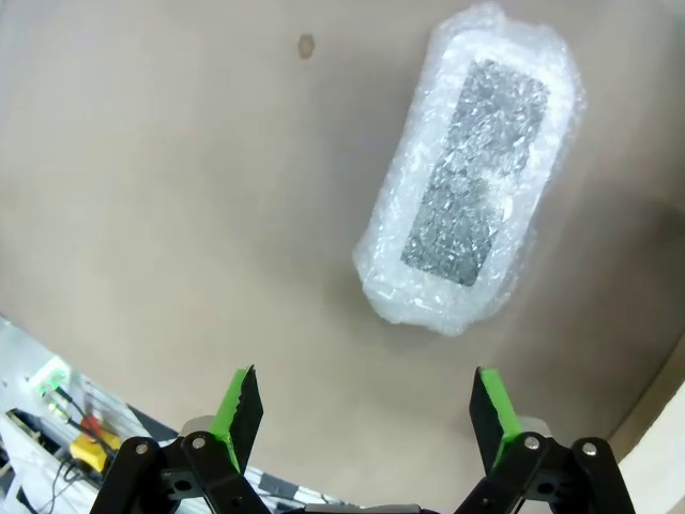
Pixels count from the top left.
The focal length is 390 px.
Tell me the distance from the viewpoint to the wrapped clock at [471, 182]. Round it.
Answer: 7 inches
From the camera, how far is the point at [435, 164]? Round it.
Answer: 7 inches
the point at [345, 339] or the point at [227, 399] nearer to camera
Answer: The point at [227, 399]
